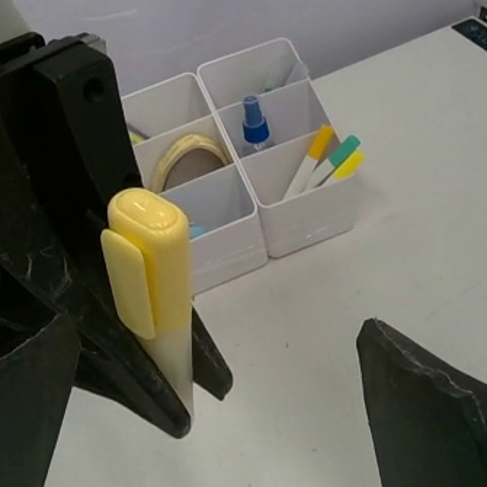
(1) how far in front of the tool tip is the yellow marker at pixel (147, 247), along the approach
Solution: 1.2 cm
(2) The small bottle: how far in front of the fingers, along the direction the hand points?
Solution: 33.4 cm
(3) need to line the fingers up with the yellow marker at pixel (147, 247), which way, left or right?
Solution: left
